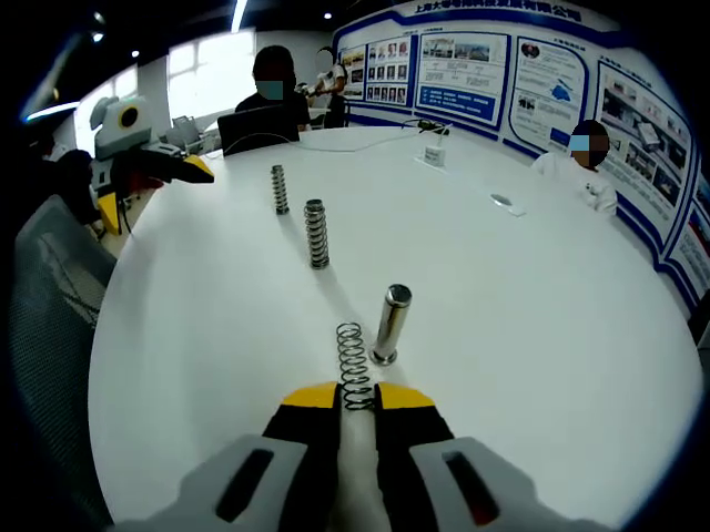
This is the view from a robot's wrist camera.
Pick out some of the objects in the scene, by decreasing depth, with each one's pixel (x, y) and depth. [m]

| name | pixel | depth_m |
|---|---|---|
| black laptop | [242, 131] | 0.489 |
| metal pin with spring | [397, 297] | 0.097 |

